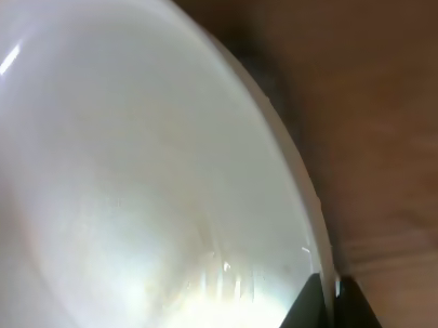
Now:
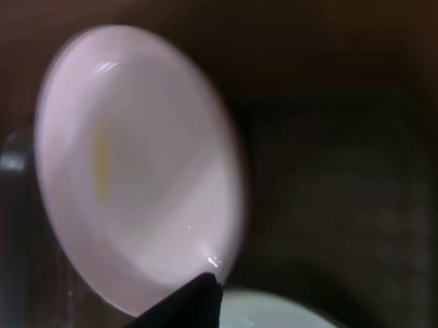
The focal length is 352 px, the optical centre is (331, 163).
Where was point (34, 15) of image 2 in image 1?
out of view
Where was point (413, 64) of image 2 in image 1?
[250, 24]
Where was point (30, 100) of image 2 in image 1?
out of view
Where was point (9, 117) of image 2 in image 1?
out of view
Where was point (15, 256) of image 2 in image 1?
out of view
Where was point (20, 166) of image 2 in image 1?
out of view
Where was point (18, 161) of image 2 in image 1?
out of view
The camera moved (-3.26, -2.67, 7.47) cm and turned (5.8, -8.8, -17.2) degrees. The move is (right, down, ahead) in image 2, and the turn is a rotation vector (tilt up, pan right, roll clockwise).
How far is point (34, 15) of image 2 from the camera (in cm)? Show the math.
Same point in image 1: out of view, so can't triangulate
Depth by eye ≈ 33.4 cm
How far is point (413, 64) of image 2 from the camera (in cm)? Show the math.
Same point in image 1: (250, 24)
Lens distortion: small
With the camera's turn undone = (250, 24) rotated by (-5.8, 8.8, 17.2) degrees = (344, 56)
Parallax in x = 344 − 413 = -69 px
Pixels from centre = 344 − 331 = 13 px
Depth = (focal length × move right − pixels from centre × move ahead) ÷ parallax = (352 × (-3.26) − 13 × 7.47) ÷ (-69) = (-1147.52 − 97.11) ÷ (-69) = -1244.63 ÷ (-69) = 18.0 cm
